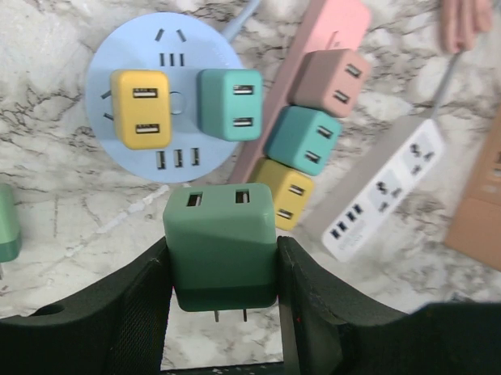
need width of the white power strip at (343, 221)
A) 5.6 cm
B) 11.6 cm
A)

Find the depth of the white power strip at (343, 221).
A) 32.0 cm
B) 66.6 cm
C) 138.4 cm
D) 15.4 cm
A)

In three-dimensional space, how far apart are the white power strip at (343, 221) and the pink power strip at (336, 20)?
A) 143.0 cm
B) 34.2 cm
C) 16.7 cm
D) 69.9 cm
C)

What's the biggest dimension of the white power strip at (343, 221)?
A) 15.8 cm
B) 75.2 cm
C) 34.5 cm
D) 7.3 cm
A)

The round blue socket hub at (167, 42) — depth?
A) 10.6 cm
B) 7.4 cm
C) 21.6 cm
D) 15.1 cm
C)

